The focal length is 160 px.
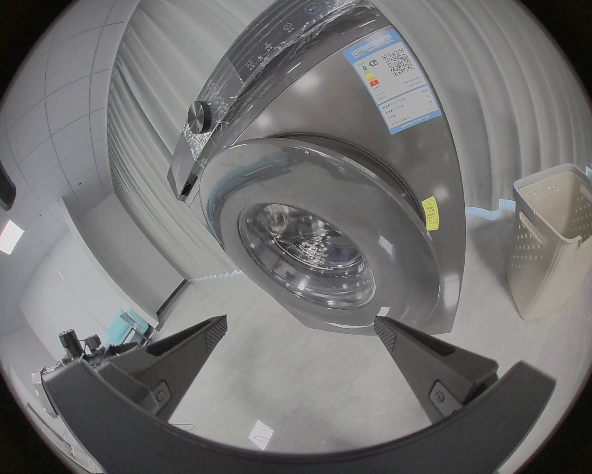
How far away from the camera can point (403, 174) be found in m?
0.17

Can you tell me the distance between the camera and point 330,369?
485 mm

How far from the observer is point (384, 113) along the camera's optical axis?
0.449 ft

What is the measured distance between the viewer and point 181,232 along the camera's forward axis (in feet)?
5.83

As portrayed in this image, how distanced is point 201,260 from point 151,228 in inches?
56.19

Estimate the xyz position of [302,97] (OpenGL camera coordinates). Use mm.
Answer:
(7, 170, -157)

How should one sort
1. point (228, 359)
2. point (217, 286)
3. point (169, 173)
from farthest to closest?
point (217, 286), point (228, 359), point (169, 173)

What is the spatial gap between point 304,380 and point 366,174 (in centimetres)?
72.6

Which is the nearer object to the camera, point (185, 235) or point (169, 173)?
point (169, 173)

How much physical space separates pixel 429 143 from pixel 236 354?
1.18m

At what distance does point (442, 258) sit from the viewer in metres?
0.21

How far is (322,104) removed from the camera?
0.512 ft

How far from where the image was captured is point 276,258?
45.2 centimetres

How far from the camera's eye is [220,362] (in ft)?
2.60

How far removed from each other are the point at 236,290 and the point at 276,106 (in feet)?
5.38

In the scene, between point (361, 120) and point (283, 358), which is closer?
point (361, 120)

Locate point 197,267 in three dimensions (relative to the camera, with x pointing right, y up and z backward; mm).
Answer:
(-1618, -513, -2333)

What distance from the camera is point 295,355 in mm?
621

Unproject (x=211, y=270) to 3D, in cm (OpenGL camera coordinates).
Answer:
(-125.4, -49.5, -214.1)

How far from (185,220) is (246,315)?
1228 mm

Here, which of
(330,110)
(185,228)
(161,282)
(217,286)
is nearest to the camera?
(330,110)

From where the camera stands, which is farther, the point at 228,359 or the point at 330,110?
the point at 228,359

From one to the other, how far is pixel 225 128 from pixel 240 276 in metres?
1.73
